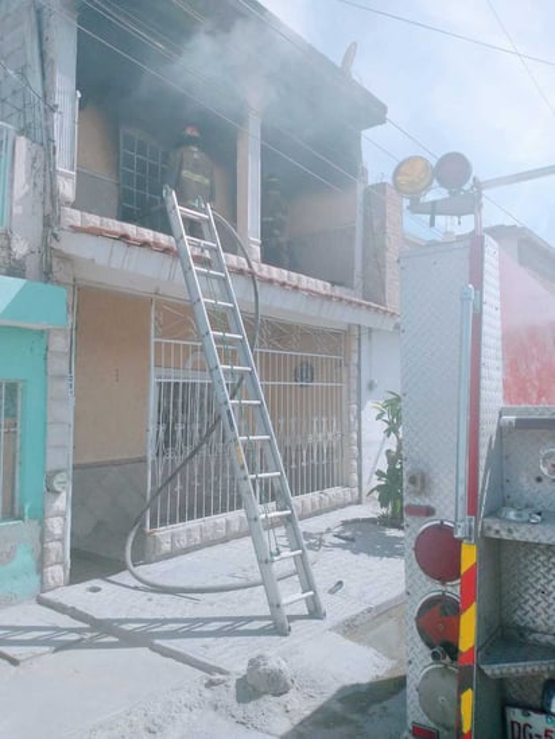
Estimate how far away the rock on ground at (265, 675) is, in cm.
361.7
